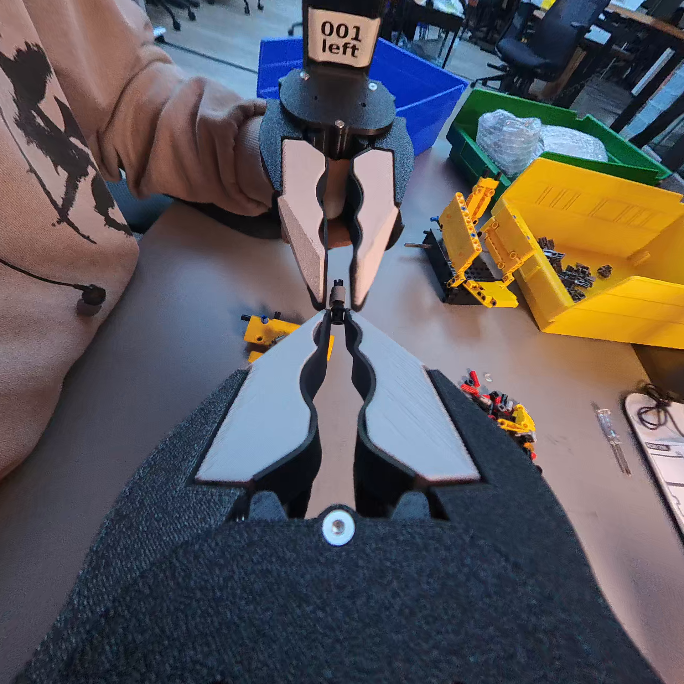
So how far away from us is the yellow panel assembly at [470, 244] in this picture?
Its depth is about 276 mm.
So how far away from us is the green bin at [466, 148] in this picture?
Its depth is about 490 mm.
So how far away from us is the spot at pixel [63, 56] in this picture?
Its depth is about 208 mm.
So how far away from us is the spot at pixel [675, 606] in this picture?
Its depth is about 206 mm.
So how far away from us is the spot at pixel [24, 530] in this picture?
Its depth is about 154 mm.
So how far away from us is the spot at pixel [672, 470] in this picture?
Its depth is about 262 mm.
